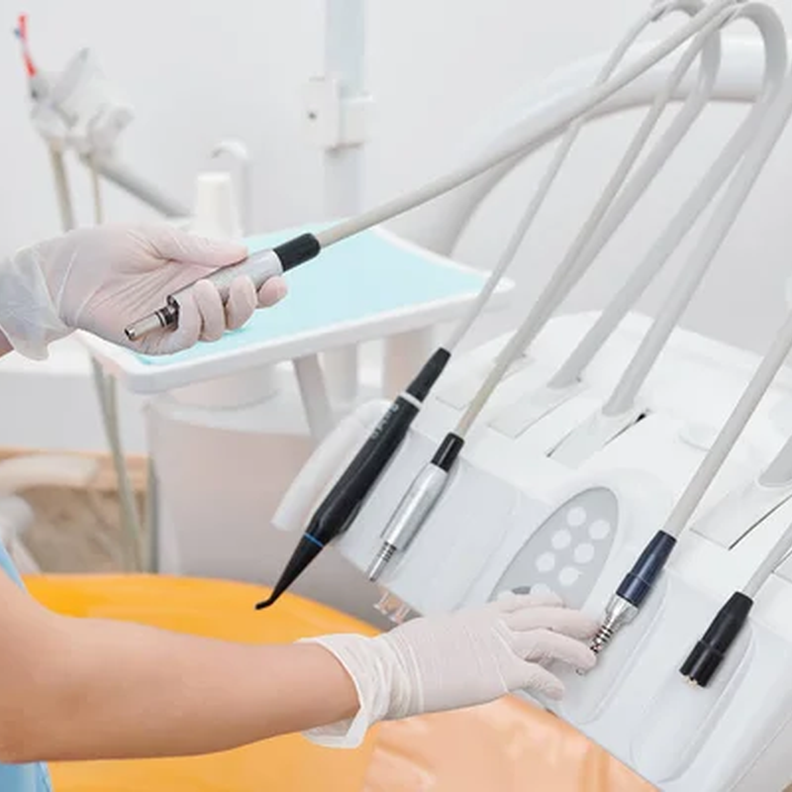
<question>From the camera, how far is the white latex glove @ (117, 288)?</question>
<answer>96.3 centimetres.</answer>
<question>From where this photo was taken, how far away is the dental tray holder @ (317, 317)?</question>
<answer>114.3 centimetres.</answer>
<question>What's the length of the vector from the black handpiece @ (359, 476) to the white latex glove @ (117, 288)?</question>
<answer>18.9 centimetres.</answer>
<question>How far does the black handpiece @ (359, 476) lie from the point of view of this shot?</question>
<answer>99.7 centimetres.</answer>
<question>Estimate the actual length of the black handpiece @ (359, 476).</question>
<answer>19.6 centimetres.</answer>
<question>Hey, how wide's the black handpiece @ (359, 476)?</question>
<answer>2.0 centimetres.</answer>
